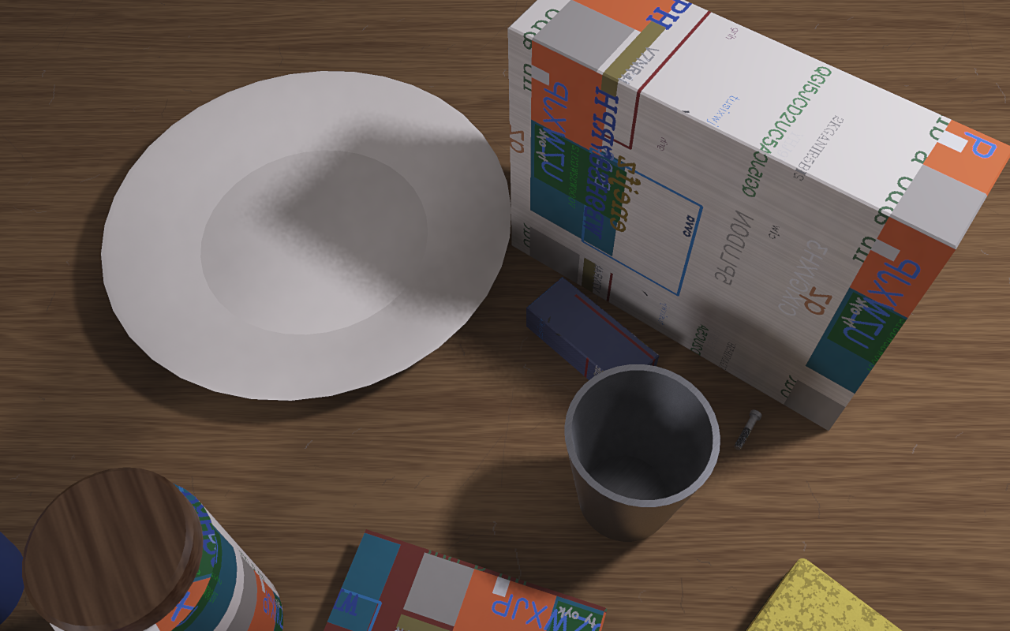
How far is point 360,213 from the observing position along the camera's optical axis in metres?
0.55

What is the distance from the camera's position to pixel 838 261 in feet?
1.24

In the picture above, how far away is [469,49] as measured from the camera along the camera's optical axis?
0.63 metres

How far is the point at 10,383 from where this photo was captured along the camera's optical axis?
499 millimetres

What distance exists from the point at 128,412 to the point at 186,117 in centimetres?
19.1

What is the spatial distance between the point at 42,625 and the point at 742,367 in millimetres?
367

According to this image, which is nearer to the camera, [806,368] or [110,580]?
[110,580]

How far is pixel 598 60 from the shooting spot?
388mm

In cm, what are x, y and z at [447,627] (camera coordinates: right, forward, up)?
(-2.6, 41.5, -14.2)

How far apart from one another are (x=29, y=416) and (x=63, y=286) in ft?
0.27

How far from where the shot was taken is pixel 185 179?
1.823 ft

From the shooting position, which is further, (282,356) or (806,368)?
(282,356)

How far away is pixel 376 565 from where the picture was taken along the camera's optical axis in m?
0.43

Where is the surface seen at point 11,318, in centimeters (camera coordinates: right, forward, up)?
(-28.1, 52.1, -0.2)

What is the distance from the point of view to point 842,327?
40.8 centimetres

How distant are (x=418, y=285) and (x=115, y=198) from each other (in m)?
0.19

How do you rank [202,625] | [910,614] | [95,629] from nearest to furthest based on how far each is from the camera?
1. [95,629]
2. [202,625]
3. [910,614]
